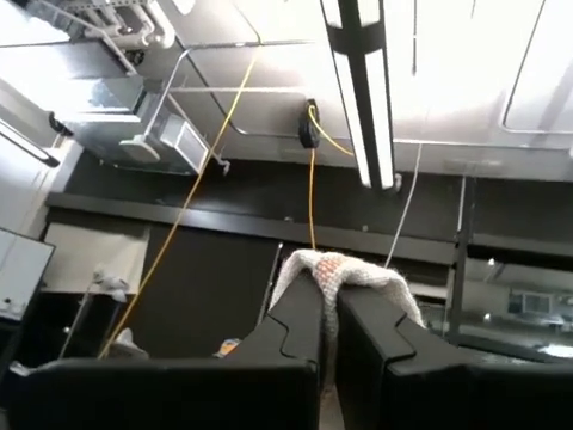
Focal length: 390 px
Query: Estimate how far from the lens pixel (66, 126) is. Use m. A rough figure will do. Tell me briefly.
Result: The depth is 3.4 m.
Query: Tell me how far it is between pixel (111, 385) and pixel (310, 71). Use m. A rough figure will do. Tell me briefly.
Result: Just about 2.9 m.
Query: I need to know which is nearer the camera, pixel (402, 32) or pixel (570, 134). Tell me briefly.
Result: That would be pixel (402, 32).
Query: What's the distance between pixel (275, 376) and pixel (66, 126)? Use m. A rough figure will do. Tell me briefly.
Result: They're about 4.0 m apart.
Query: How far is pixel (570, 134) to pixel (402, 32)? Use m. A rough figure will do. Tell me briefly.
Result: Straight line: 1.4 m.
Query: How far is pixel (550, 99) from where the picture was taken? Use m. A rough figure will do. Tell me briefly.
Result: 2.4 m or so.
Query: Please report the distance between the lens and pixel (310, 71). Use m. A rough figure will do. Tell me briefly.
Result: Somewhere near 2.7 m.
